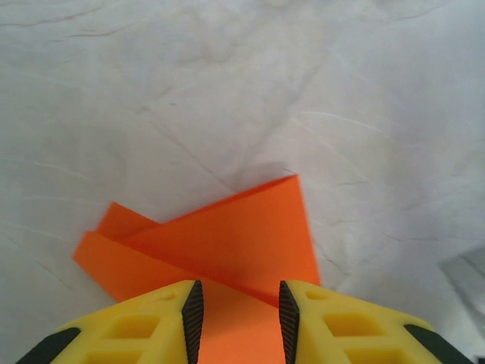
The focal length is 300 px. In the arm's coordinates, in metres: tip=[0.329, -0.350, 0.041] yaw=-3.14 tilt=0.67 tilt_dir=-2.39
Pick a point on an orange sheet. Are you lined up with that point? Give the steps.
Orange sheet: at (245, 243)
Where the gripper would land, going straight down: (218, 280)
Offset right in the picture ≈ 0.011 m
Offset up in the picture ≈ 0.012 m
Picture right, in the arm's axes = (cos(yaw), sin(yaw)) = (cos(-3.14), sin(-3.14)) = (-1.000, -0.002)
Picture up, in the arm's axes = (-sin(yaw), cos(yaw)) = (0.002, -1.000)
Move = offset right × picture right + offset up × picture up = 0.011 × (-1.000, -0.002) + 0.012 × (0.002, -1.000) = (-0.011, -0.012) m
Goal = tip + move = (0.329, -0.350) + (-0.011, -0.012) = (0.318, -0.362) m
Length of the move = √((-0.011)² + (-0.012)²) = 0.016 m
Lined up (within 0.02 m)? 0.016 < 0.02, so yes
